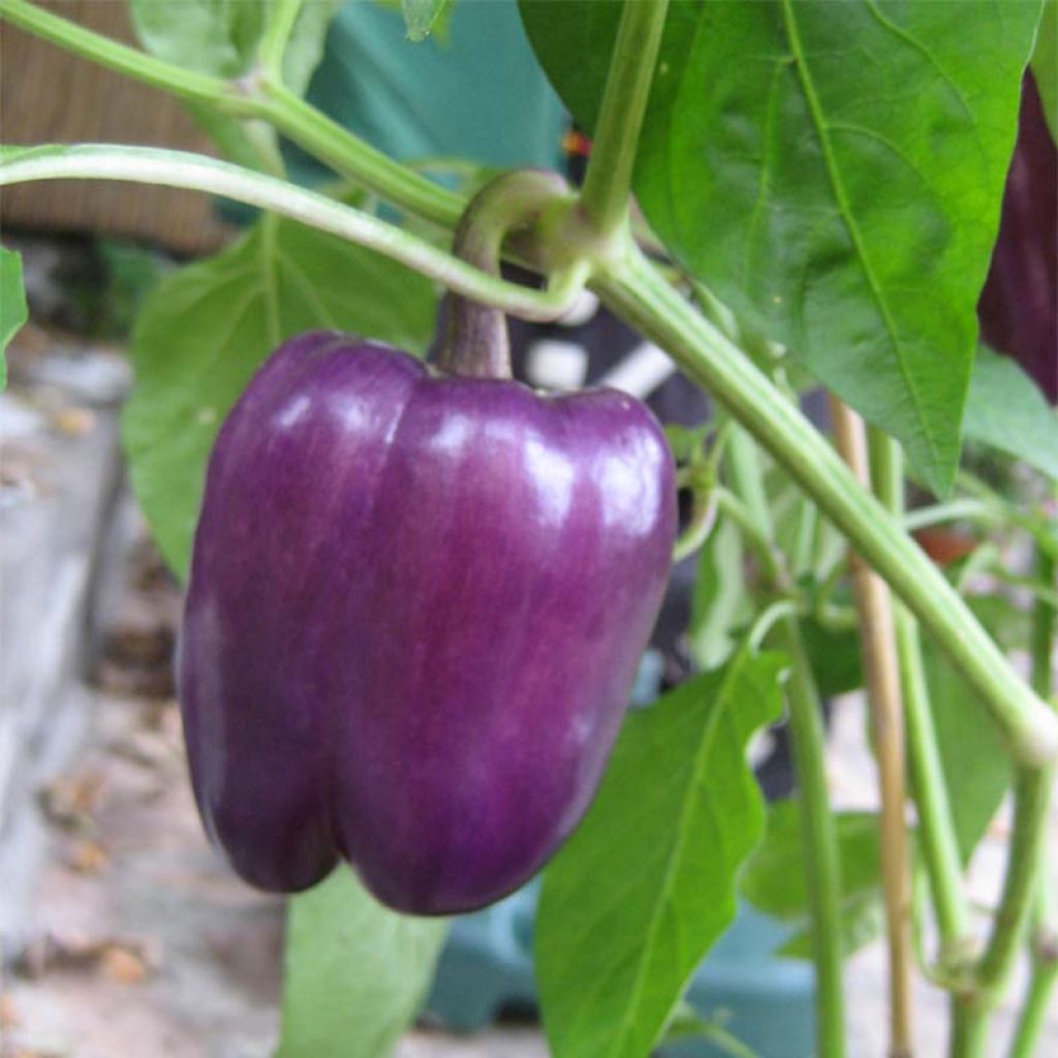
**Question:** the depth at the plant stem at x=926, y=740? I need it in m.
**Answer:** 0.461 m

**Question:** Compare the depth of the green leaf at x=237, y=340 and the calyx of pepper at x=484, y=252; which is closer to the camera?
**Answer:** The calyx of pepper

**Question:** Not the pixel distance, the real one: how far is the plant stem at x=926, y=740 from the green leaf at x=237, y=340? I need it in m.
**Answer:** 0.166 m

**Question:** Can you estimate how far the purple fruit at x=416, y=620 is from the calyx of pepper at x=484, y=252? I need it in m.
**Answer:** 0.060 m

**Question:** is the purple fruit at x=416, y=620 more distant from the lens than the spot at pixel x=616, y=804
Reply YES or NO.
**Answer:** NO

